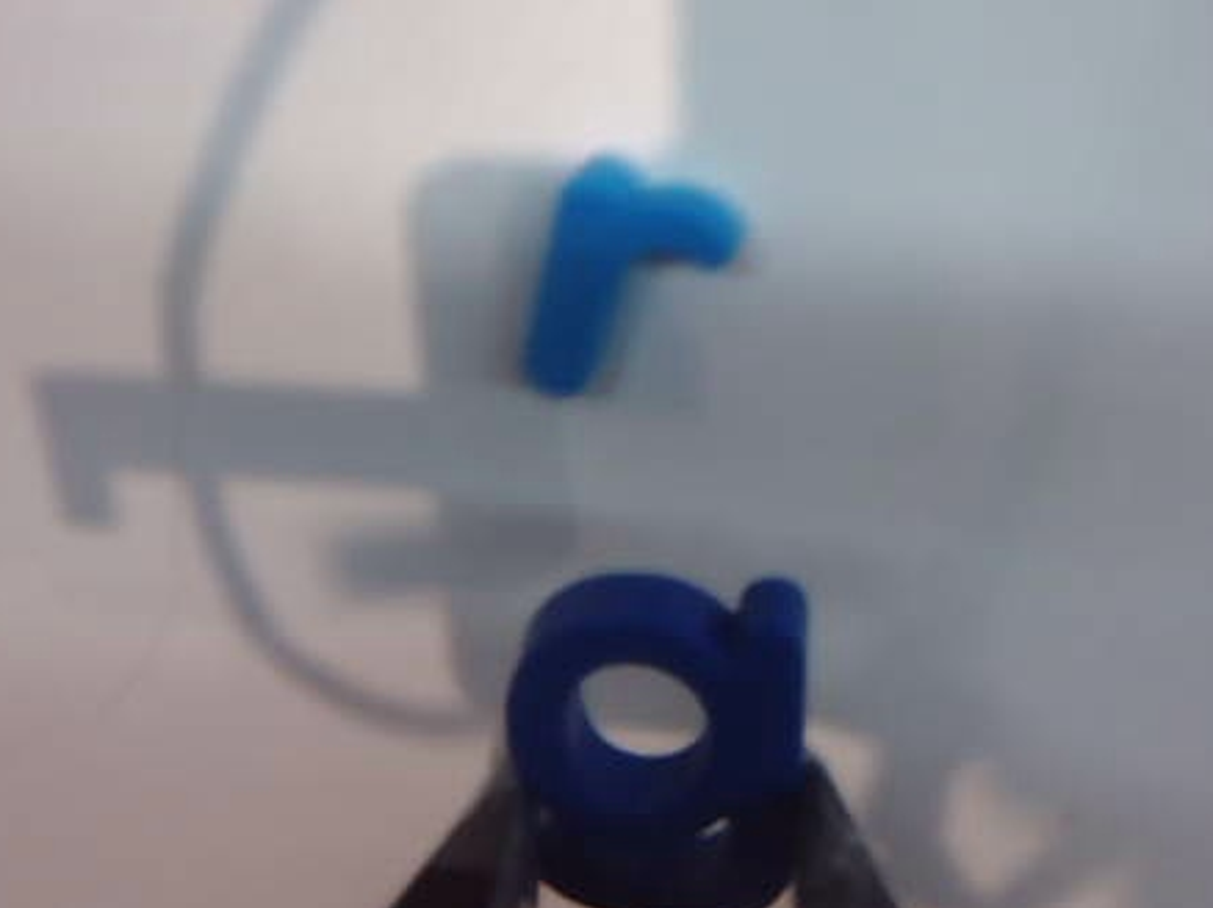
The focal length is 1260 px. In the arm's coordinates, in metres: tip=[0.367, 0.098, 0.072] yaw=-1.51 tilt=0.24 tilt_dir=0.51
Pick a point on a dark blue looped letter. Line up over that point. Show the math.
Dark blue looped letter: pixel (652, 707)
Where the gripper would land: (676, 734)
Error right in the picture ≈ -0.009 m
Error up in the picture ≈ -0.021 m, ignoring height (the point only appears above the landing spot because of the viewpoint)
Picture right, in the arm's axes = (cos(yaw), sin(yaw)) = (cos(-1.51), sin(-1.51)) = (0.061, -0.998)
Picture up, in the arm's axes = (-sin(yaw), cos(yaw)) = (0.998, 0.061)
Move = error right × picture right + error up × picture up = -0.009 × (0.061, -0.998) + (-0.021) × (0.998, 0.061) = (-0.022, 0.008) m
New position = tip + move = (0.367, 0.098) + (-0.022, 0.008) = (0.345, 0.106) m
Distance to move = √((-0.022)² + 0.008²) = 0.023 m
Lined up already (within 0.02 m)? 0.023 ≥ 0.02, so no
